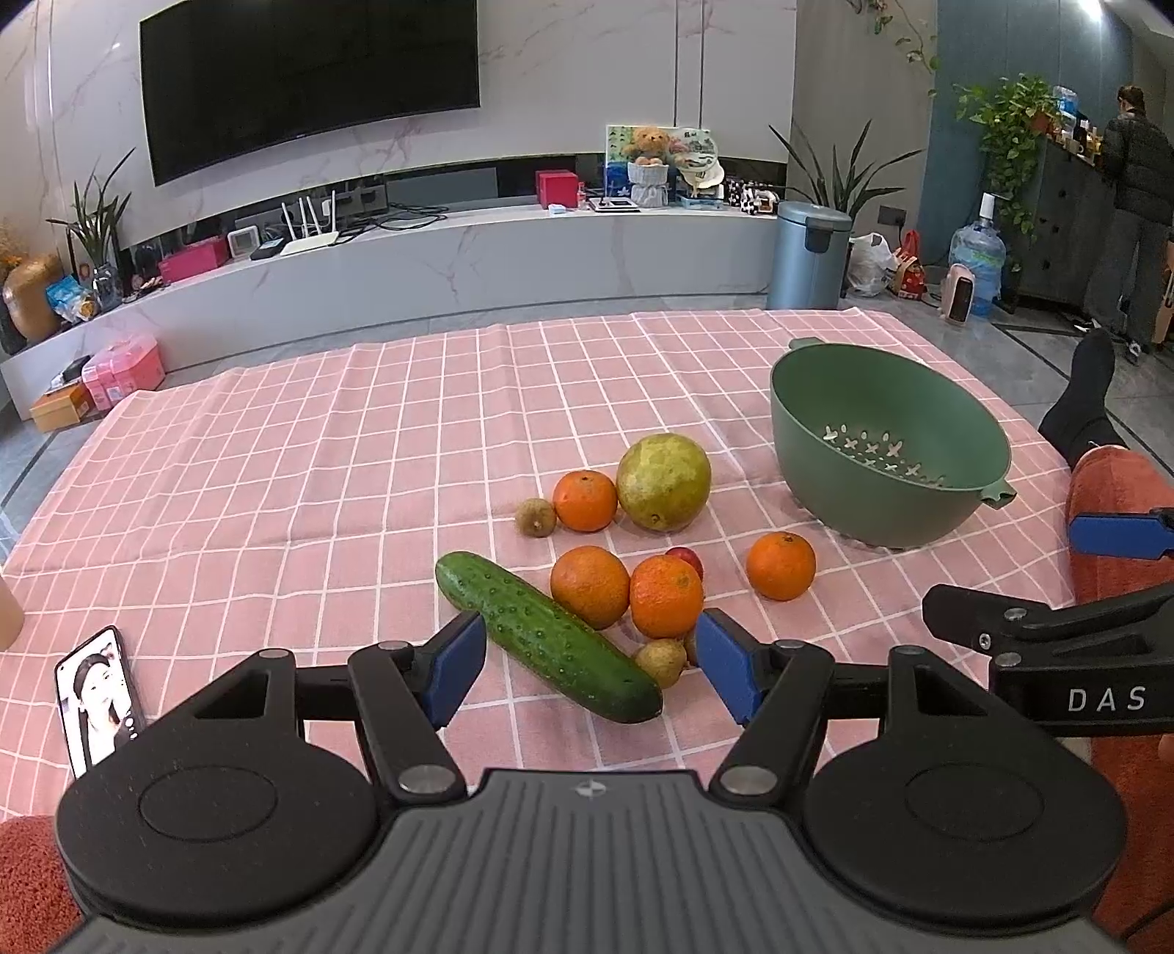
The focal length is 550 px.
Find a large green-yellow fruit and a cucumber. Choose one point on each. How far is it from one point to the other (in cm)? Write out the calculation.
Large green-yellow fruit: pixel (665, 481), depth ≈ 33.4 cm
Cucumber: pixel (547, 635), depth ≈ 26.6 cm
Offset across the image ≈ 10.2 cm
Depth offset = 33.4 − 26.6 = 6.8 cm
Distance = √(offset across the image² + depth offset²) = √(10.2² + 6.8²) = 12.3 cm
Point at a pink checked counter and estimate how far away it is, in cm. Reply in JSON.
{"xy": [294, 470], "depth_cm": 42.5}
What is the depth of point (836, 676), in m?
0.09
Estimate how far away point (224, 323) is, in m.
1.52
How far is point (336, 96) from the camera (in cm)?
128.4
